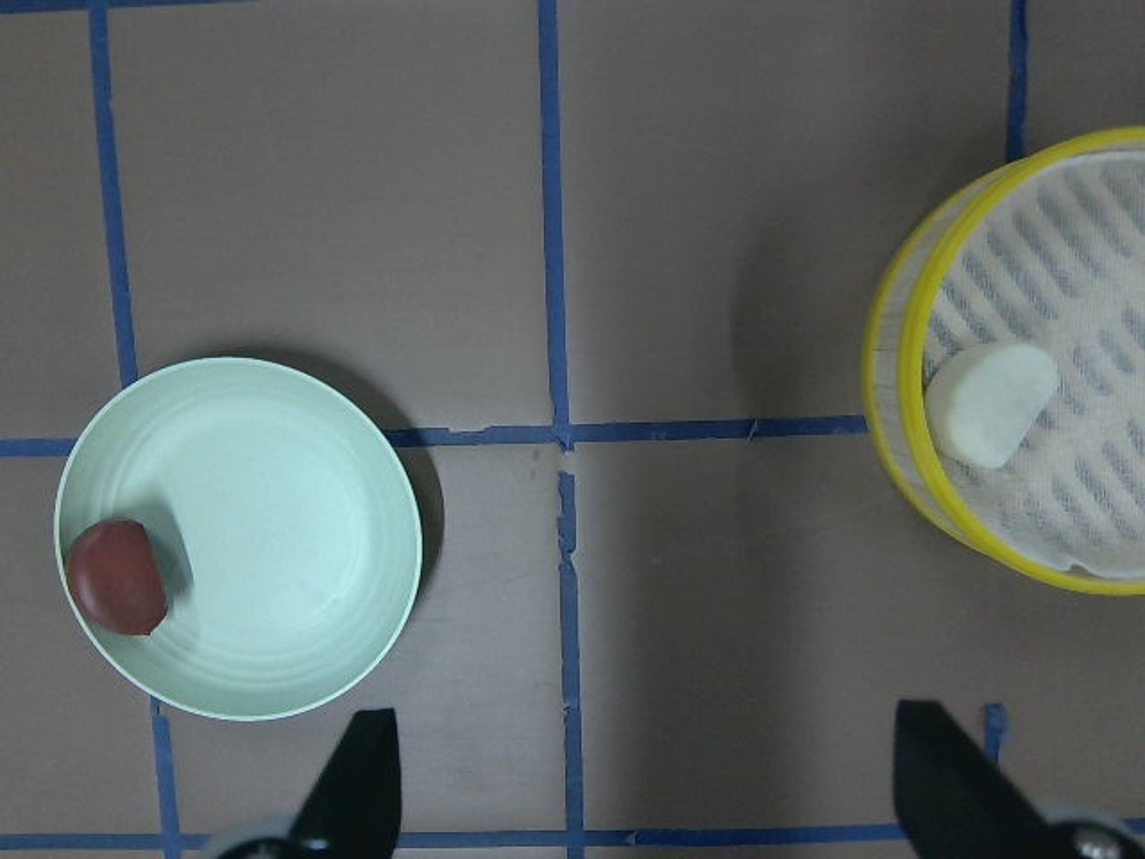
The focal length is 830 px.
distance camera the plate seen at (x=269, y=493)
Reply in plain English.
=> The distance between the lens and the plate seen at (x=269, y=493) is 467 millimetres.
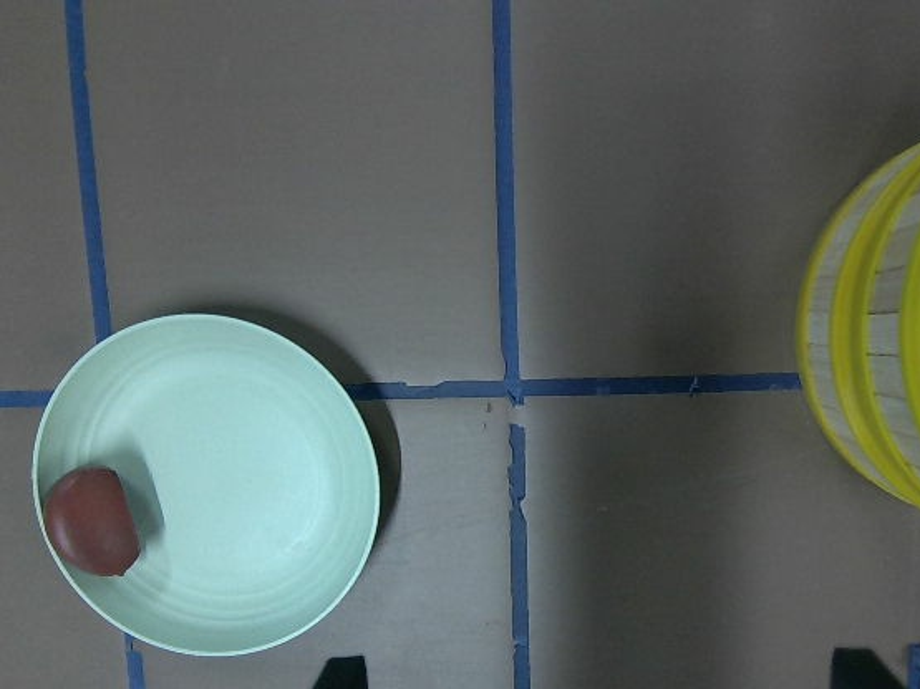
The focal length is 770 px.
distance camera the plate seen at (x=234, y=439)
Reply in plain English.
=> The distance between the lens and the plate seen at (x=234, y=439) is 458 millimetres.
